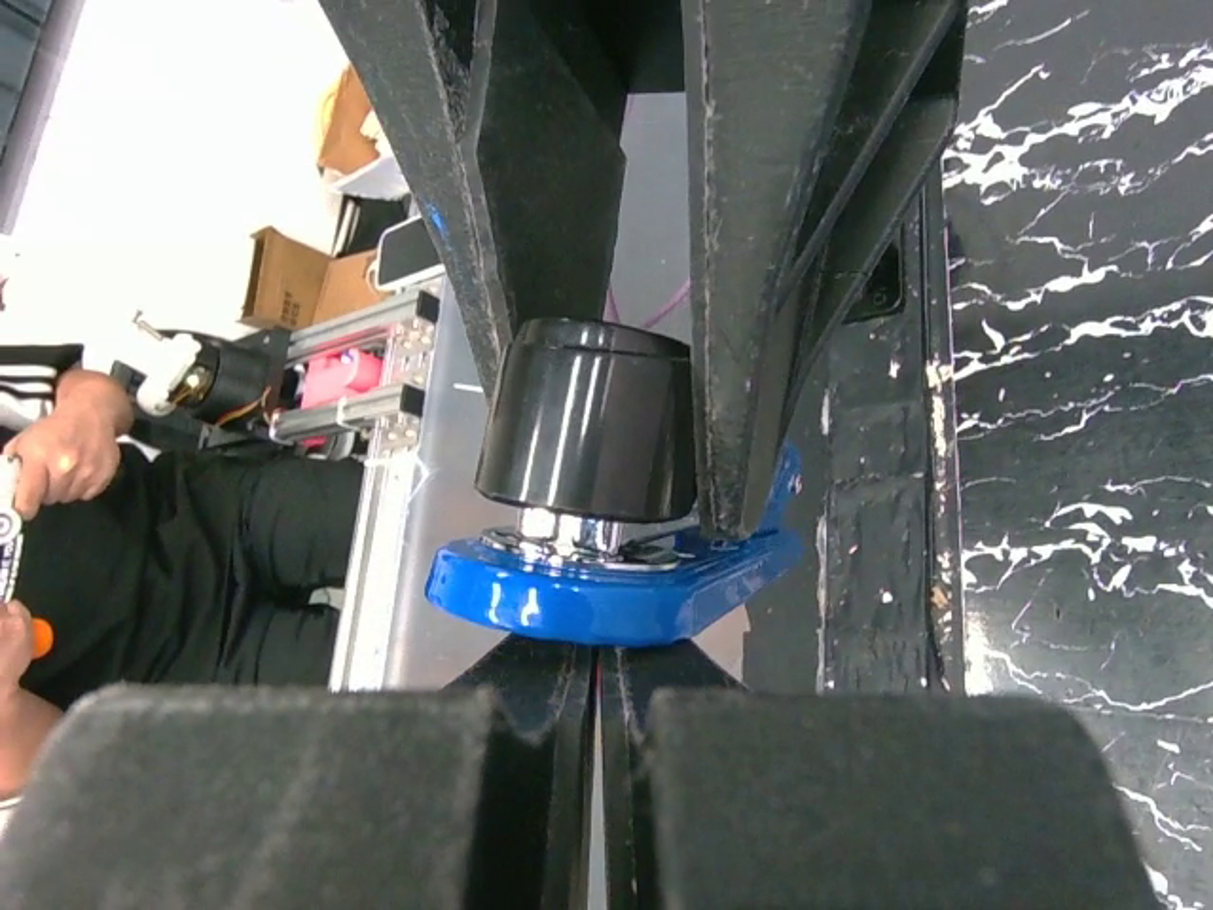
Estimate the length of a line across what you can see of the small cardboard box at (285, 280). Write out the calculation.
Physical size ≈ 20.6 cm
Edge pixels: (250, 275), (323, 286)
Size in pixels = √((323 - 250)² + (286 - 275)²) = 74 px
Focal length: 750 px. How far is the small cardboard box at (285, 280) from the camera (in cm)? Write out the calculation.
Distance from the camera = focal length × physical size / size in pixels = 750 × 20.6 / 74 = 208.8 cm
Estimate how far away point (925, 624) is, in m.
0.438
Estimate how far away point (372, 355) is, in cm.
86.5
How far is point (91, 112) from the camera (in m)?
1.930
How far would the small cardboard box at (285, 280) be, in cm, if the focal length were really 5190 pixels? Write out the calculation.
Distance from the camera = focal length × physical size / size in pixels = 5190 × 20.6 / 74 = 1444.8 cm
